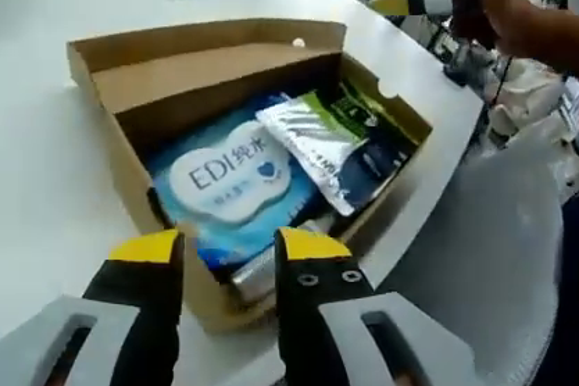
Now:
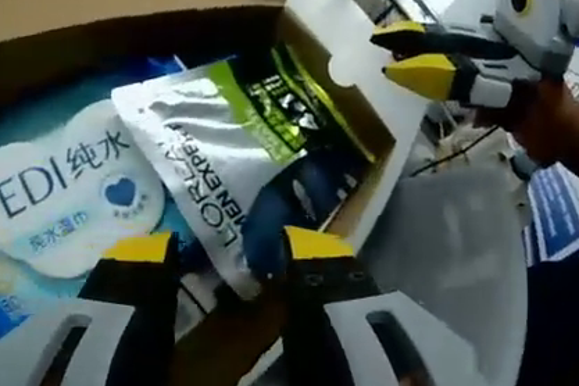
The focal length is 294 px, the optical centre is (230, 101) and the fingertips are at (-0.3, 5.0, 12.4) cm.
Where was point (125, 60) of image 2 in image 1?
[253, 97]
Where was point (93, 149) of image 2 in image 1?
[247, 147]
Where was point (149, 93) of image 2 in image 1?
[274, 113]
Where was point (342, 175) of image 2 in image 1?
[396, 152]
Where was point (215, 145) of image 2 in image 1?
[315, 138]
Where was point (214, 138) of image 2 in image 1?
[314, 134]
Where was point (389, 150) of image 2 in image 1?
[427, 135]
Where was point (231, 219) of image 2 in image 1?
[331, 174]
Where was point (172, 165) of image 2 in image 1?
[295, 149]
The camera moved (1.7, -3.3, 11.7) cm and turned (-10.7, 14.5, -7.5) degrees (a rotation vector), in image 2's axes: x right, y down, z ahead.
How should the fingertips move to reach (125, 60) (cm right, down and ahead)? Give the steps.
In image 1: (253, 97)
Lens distortion: too large to triangulate
Depth by eye ≈ 16.1 cm
Right of the camera ≈ -6.0 cm
Down from the camera ≈ -2.4 cm
Offset = (right, down, depth) - fingertips = (-6.0, -2.4, 16.1) - (-0.3, 5.0, 12.4) = (-5.7, -7.4, 3.7) cm
Would the fingertips close on that exact spot? no
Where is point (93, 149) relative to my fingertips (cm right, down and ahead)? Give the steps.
In image 1: (247, 147)
Lens distortion: too large to triangulate
Depth by eye ≈ 13.4 cm
Right of the camera ≈ -6.8 cm
Down from the camera ≈ 2.4 cm
Offset = (right, down, depth) - fingertips = (-6.8, 2.4, 13.4) - (-0.3, 5.0, 12.4) = (-6.5, -2.6, 1.0) cm
Would the fingertips close on that exact spot? no
